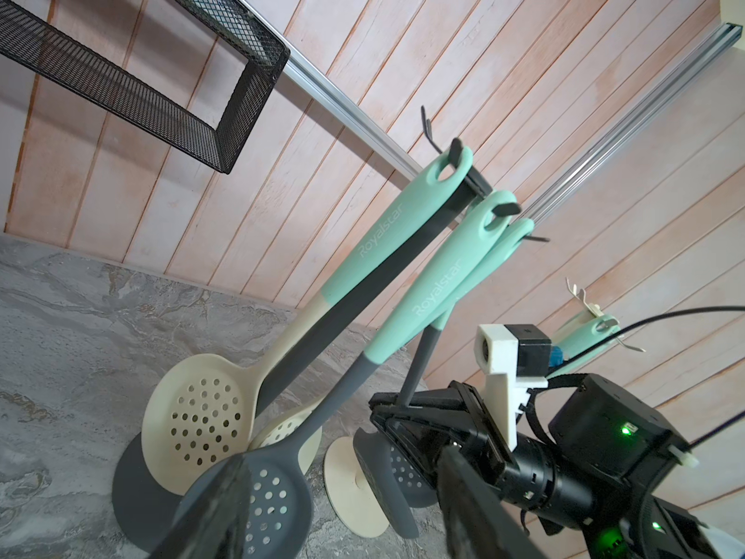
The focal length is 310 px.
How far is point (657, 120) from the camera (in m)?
0.690
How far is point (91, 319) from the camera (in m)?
0.399
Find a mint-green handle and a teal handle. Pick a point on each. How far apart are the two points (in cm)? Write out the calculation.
Mint-green handle: pixel (426, 193), depth ≈ 15.9 cm
Teal handle: pixel (472, 239), depth ≈ 15.4 cm
Gap in the image plane ≈ 3.1 cm
Depth gap = 15.9 − 15.4 = 0.5 cm
Distance = √(gap in the image plane² + depth gap²) = √(3.1² + 0.5²) = 3.1 cm
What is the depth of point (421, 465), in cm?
24.1
